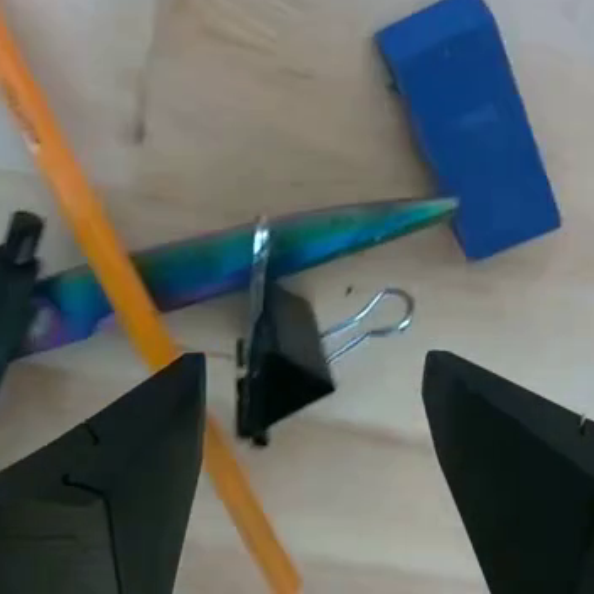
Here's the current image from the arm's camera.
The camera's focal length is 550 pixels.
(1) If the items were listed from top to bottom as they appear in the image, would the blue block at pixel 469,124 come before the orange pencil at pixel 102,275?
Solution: yes
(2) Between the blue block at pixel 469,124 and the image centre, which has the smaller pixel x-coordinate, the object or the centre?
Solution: the centre
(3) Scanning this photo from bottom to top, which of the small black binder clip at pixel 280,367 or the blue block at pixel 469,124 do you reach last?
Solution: the blue block
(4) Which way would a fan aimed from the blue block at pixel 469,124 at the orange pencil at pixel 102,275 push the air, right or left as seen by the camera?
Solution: left
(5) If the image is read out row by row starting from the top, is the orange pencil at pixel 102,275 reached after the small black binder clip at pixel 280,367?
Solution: no
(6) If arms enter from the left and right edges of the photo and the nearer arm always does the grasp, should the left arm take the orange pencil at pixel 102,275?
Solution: yes
